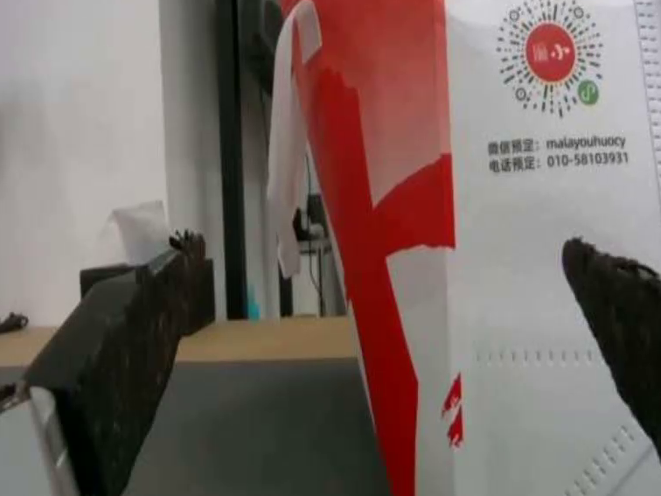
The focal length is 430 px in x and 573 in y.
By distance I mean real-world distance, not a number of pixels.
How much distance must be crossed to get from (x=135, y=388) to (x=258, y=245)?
3.598 ft

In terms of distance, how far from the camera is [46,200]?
0.92 m

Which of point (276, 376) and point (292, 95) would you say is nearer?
point (292, 95)

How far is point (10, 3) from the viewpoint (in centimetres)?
91.0

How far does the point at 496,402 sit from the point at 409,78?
0.12m

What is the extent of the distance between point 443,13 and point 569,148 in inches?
2.88

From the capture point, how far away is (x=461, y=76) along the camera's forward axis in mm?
192

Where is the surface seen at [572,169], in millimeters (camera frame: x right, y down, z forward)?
(106, -26, 181)

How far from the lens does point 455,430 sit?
186 mm

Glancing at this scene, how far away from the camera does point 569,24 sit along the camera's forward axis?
0.19 metres

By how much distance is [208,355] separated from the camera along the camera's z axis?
2.082ft

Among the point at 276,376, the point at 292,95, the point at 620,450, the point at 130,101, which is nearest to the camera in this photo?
the point at 620,450

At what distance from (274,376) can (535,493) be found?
0.38 meters

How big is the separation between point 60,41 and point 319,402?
843 millimetres

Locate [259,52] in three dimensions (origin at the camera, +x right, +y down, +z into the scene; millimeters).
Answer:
(-141, -294, 853)

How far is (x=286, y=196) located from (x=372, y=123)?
0.251 feet

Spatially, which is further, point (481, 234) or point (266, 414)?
point (266, 414)

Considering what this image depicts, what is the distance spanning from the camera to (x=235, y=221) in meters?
1.01

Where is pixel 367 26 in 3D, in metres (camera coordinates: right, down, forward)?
(0.020, -0.089, 0.227)

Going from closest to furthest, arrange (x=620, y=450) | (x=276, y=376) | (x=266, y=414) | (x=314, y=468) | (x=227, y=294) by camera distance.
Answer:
(x=620, y=450), (x=314, y=468), (x=266, y=414), (x=276, y=376), (x=227, y=294)

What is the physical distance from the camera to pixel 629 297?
94 millimetres

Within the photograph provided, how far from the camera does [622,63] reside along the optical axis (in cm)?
18.4

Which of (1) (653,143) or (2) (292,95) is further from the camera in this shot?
(2) (292,95)
